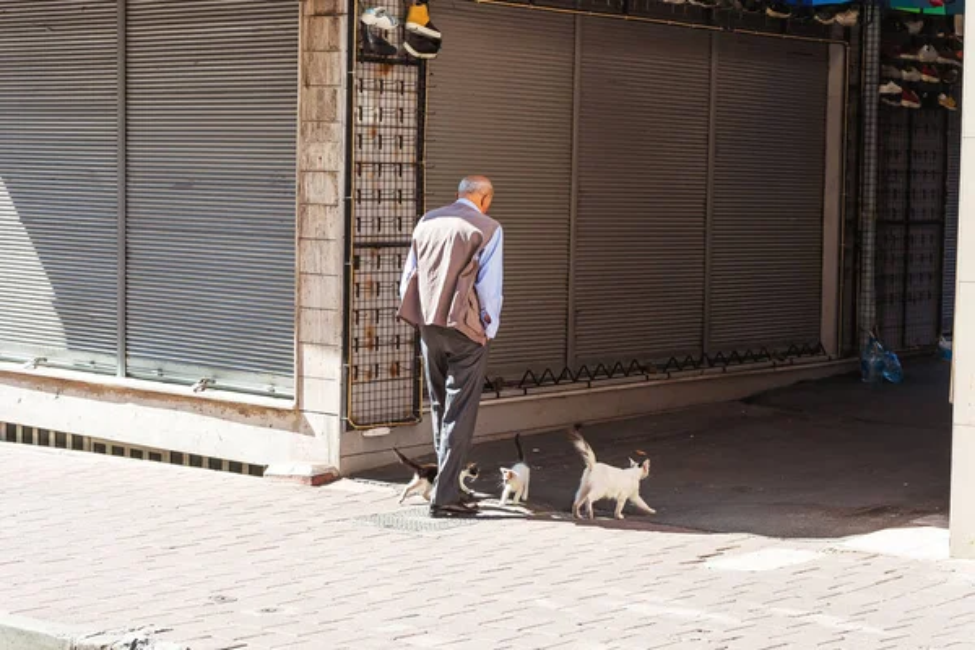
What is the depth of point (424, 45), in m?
11.82
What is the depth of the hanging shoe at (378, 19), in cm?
1159.4
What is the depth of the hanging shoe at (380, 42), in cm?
1168.8
